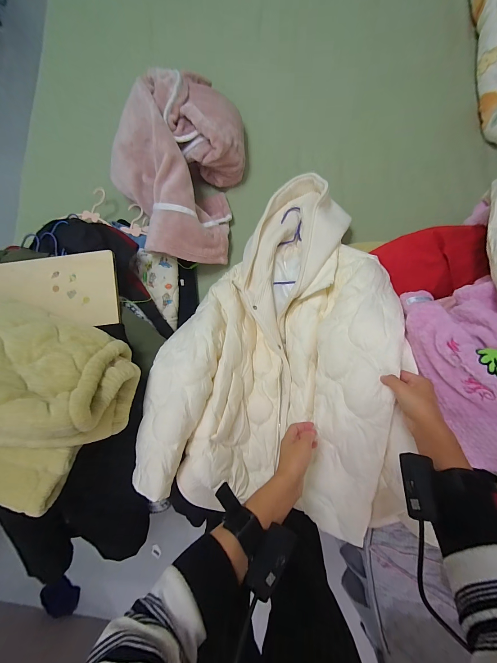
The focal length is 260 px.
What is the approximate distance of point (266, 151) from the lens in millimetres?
769

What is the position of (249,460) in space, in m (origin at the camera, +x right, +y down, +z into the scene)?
(0.002, 0.298, 0.600)

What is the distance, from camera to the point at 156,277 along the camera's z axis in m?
0.67

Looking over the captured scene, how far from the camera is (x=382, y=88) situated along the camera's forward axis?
69.1 cm

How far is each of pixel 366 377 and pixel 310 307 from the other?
0.20m

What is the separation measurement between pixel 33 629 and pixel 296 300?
1.62 meters

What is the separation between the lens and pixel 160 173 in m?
0.63

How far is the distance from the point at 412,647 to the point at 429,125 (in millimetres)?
1222

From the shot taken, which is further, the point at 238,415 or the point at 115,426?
the point at 238,415

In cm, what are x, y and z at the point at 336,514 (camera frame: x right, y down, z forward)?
(16.3, 33.9, 48.3)

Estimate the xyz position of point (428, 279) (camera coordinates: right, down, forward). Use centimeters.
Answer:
(36.5, -10.6, 52.9)

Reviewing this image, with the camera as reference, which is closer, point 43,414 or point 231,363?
point 43,414

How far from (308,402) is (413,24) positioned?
1.05 m

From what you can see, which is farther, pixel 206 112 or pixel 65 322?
pixel 206 112

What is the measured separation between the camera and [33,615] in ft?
3.39

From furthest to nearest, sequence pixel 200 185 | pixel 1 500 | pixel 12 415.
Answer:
pixel 200 185, pixel 1 500, pixel 12 415

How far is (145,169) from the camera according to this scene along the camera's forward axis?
679 mm

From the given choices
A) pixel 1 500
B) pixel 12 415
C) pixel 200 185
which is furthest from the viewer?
pixel 200 185

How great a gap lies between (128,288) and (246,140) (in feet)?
1.84

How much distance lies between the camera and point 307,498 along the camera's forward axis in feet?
1.71

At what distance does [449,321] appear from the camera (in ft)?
1.34

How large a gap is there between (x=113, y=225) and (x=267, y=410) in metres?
0.65

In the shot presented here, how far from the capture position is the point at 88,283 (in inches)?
22.88
